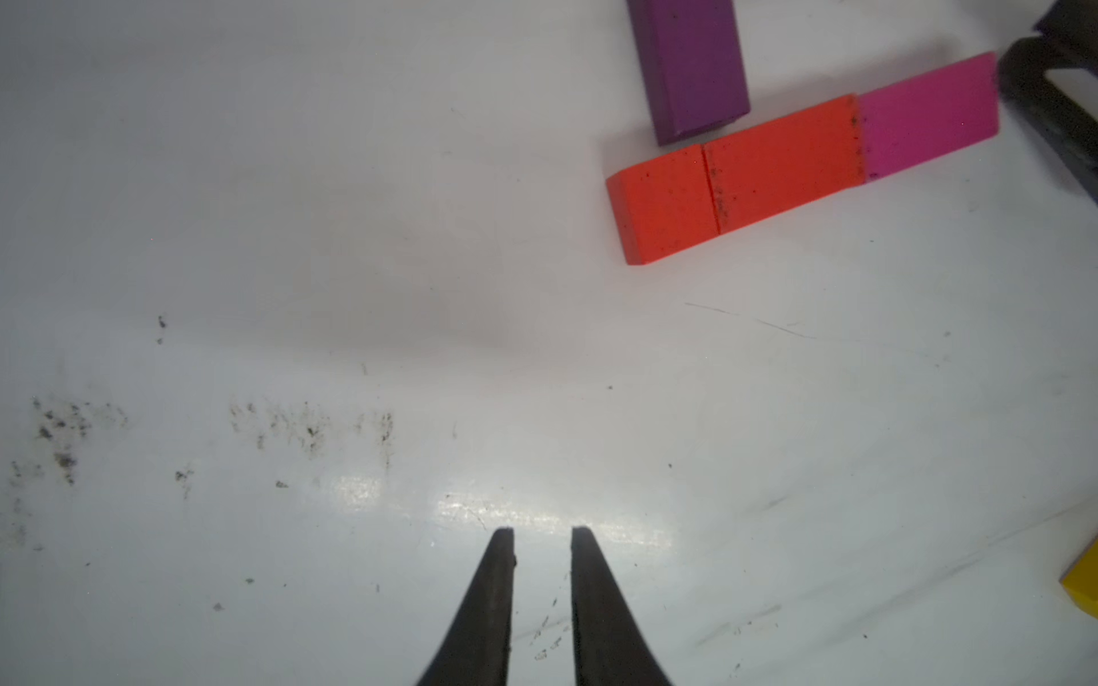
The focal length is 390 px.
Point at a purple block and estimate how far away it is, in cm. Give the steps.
Location: (688, 39)
Opposite edges: (643, 73), (740, 53)
Size in pixels = √((740 − 643)² + (73 − 53)²) = 99 px
Actual size ≈ 3.0 cm
Distance = focal length × actual size / size in pixels = 390 × 3.0 / 99 = 11.8 cm
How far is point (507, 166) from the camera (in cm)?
12.9
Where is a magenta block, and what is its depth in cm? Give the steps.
Location: (928, 115)
Opposite edges: (917, 76), (943, 154)
Size in pixels = √((943 − 917)² + (154 − 76)²) = 82 px
Actual size ≈ 2.8 cm
Distance = focal length × actual size / size in pixels = 390 × 2.8 / 82 = 13.3 cm
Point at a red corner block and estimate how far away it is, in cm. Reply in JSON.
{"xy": [661, 198], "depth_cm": 12.4}
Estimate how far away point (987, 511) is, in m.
0.192
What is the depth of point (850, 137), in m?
0.131
